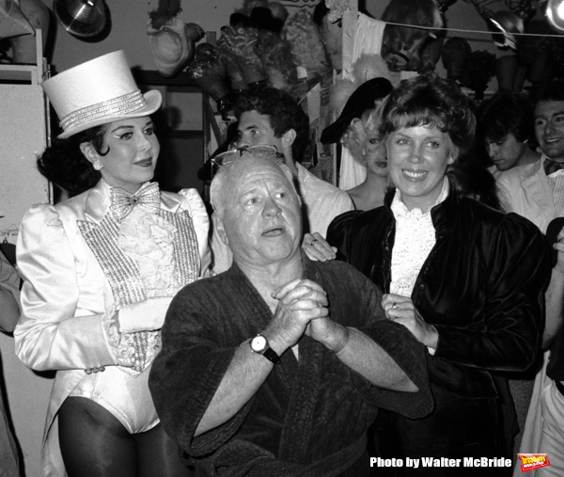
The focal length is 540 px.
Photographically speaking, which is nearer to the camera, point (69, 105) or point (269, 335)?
point (269, 335)

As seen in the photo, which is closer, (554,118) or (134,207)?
(134,207)

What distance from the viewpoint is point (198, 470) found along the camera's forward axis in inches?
60.6

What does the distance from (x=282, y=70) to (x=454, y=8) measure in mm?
4061

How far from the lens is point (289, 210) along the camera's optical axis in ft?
5.35

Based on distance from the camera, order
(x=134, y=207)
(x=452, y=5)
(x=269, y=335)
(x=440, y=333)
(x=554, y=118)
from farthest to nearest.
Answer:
(x=452, y=5) → (x=554, y=118) → (x=134, y=207) → (x=440, y=333) → (x=269, y=335)

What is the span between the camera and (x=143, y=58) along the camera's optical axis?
22.0 ft

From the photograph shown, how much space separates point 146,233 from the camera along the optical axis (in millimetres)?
2023

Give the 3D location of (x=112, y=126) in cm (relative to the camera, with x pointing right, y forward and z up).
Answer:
(-66, 207, 43)

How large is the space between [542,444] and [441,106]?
154cm

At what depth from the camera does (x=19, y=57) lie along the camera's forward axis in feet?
12.9

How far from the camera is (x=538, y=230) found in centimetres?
182

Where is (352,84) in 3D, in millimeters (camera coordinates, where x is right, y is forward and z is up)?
(491, 3756, 1082)

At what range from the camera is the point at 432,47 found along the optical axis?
513 cm

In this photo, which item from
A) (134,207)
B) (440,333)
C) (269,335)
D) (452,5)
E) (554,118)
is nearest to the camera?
(269,335)

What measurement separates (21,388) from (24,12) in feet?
11.0

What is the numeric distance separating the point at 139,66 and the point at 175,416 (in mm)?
6113

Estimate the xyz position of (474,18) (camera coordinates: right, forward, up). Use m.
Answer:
(2.72, 7.57, 3.11)

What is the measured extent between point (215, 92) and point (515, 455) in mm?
4227

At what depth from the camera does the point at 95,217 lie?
201 centimetres

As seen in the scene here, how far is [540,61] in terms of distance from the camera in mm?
5621

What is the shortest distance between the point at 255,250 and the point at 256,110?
1.72 m
